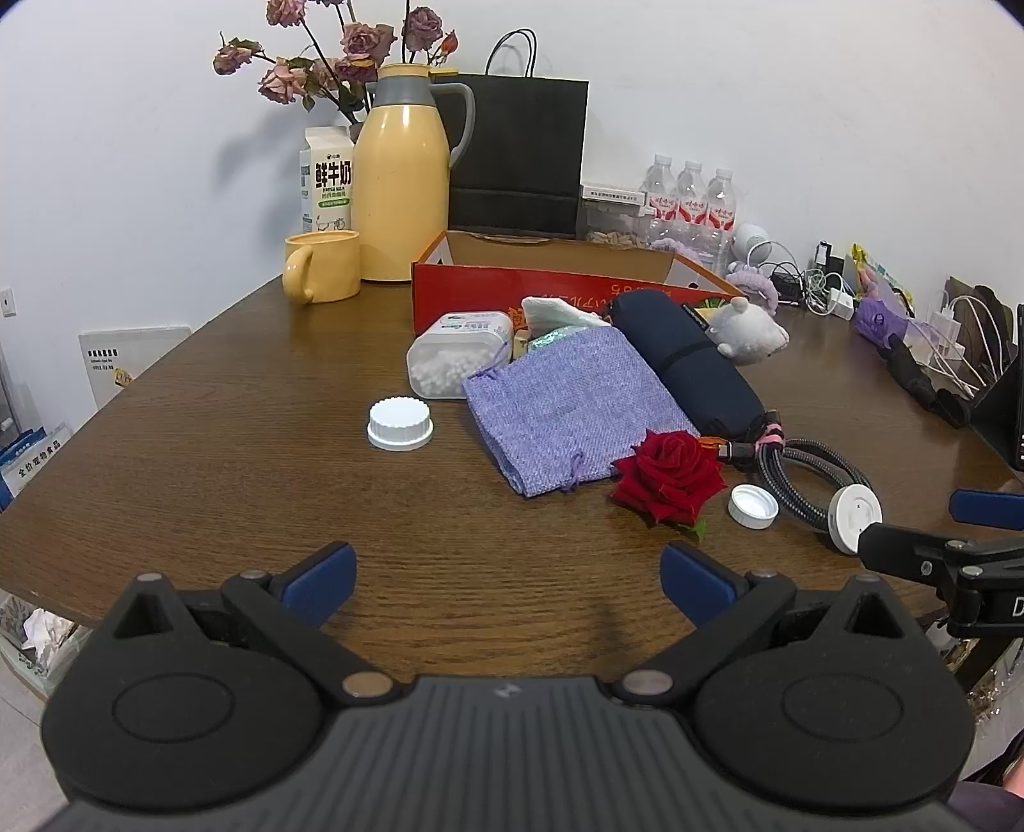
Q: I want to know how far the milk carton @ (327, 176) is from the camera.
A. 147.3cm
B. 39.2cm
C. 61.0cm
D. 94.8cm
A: C
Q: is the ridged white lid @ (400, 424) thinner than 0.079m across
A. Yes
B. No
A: A
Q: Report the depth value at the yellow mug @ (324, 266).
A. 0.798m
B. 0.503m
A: B
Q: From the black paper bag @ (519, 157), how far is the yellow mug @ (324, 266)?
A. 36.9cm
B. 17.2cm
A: A
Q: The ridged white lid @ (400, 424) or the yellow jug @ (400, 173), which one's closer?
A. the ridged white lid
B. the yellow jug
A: A
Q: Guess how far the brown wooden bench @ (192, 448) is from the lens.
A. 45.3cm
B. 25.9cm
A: B
